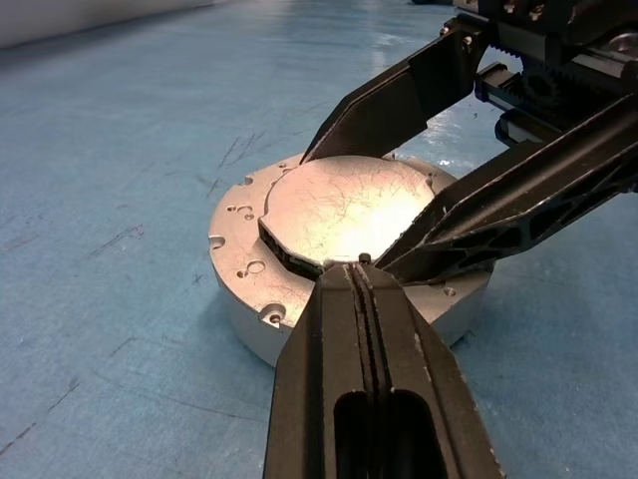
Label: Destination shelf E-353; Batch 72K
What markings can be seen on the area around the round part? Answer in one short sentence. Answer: It has dark scratches and scuff marks.
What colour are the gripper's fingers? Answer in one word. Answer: Black
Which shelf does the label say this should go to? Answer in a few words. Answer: Shelf E-353
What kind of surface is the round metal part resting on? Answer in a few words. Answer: A scuffed blue surface
From the camera's viewpoint, is the spot at pixel (630, 324) closer in than the motor housing seen at (241, 321)? Write 1 for yes and 0 for no. Answer: 0
